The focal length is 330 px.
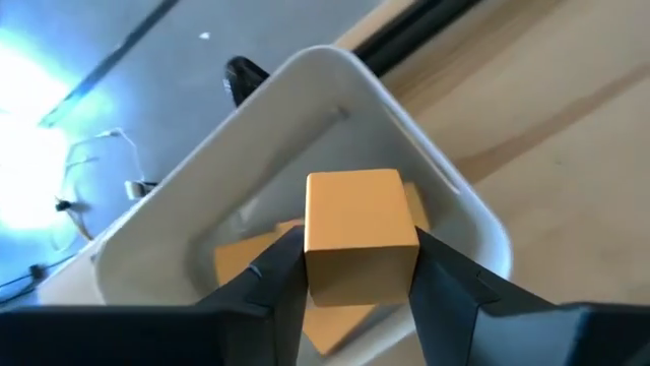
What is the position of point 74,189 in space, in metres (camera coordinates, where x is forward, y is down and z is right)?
(1.652, 0.017, -1.282)

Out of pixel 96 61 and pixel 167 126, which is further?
pixel 96 61

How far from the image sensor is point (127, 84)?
156.8 cm

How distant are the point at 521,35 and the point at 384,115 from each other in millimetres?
98

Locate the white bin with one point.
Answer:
[477, 220]

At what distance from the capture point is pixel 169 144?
1437 mm

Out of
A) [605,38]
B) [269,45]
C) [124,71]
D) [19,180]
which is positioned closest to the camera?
[605,38]

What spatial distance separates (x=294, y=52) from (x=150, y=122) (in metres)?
0.753

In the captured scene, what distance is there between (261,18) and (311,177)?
1.403 meters

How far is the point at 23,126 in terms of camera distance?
186.5 centimetres

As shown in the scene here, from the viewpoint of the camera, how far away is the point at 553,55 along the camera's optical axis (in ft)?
0.634

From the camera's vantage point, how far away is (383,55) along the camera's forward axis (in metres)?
0.216

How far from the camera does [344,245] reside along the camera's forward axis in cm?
8.5

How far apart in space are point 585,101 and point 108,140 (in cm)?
186.1

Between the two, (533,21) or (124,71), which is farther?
(124,71)

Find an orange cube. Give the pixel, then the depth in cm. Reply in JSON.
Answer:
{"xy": [362, 233], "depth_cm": 8.8}

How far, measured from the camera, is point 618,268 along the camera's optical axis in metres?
0.174

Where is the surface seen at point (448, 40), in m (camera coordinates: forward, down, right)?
(0.215, -0.096, 0.080)

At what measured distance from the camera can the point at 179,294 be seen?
0.238m
